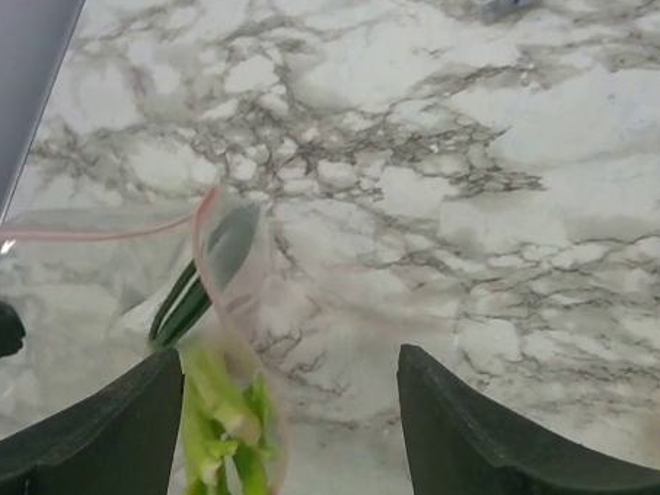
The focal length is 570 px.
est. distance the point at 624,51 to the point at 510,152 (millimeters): 108
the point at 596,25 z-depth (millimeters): 447
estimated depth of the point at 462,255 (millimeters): 431
